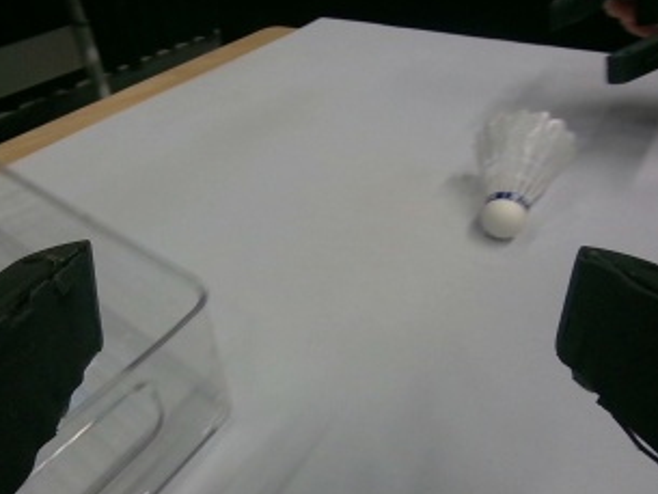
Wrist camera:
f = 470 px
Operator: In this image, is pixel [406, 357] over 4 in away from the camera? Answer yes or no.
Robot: yes
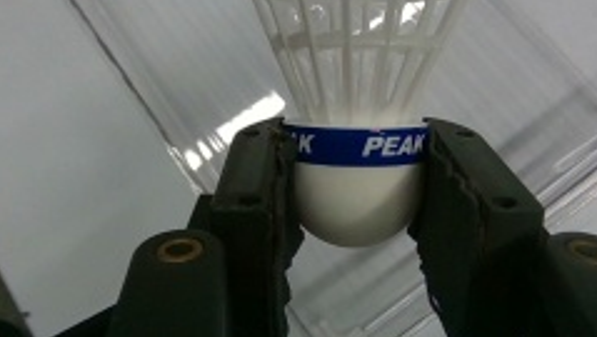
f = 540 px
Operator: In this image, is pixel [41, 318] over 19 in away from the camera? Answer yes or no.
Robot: no
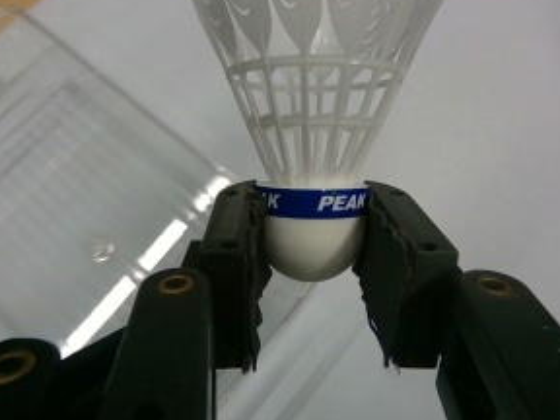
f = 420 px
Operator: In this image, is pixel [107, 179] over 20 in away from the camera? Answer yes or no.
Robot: no
